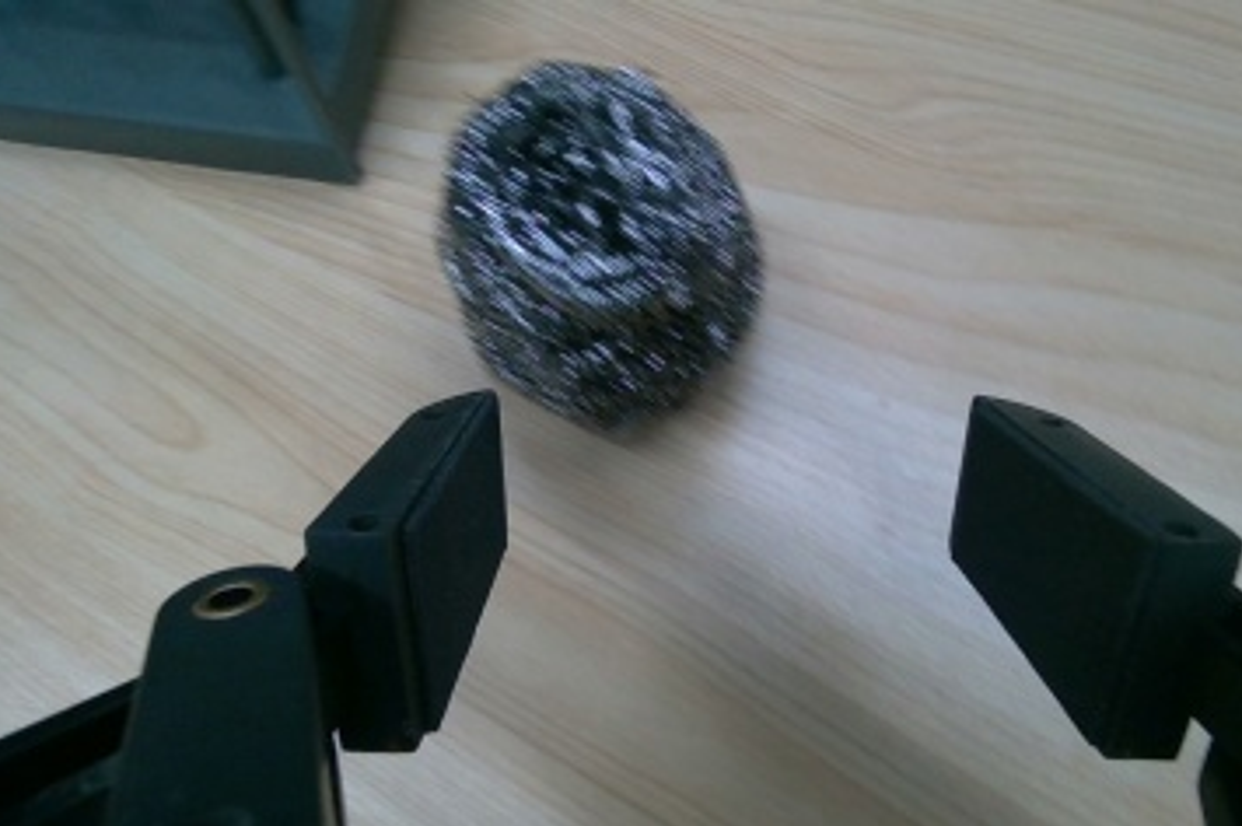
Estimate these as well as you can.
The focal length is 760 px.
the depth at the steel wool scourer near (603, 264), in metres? 0.125m
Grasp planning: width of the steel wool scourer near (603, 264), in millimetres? 62mm
